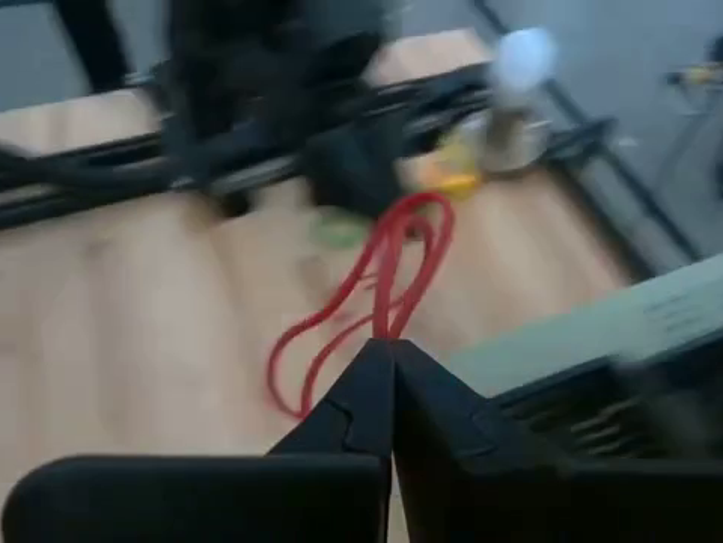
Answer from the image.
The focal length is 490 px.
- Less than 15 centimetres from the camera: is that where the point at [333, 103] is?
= No
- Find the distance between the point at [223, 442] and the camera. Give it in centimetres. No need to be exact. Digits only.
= 40
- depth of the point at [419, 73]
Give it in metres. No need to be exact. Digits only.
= 0.65
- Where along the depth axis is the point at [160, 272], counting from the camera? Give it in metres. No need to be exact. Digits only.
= 0.48
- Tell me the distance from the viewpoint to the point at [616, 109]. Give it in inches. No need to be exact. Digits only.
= 79
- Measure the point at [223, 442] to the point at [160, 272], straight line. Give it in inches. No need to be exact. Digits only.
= 7
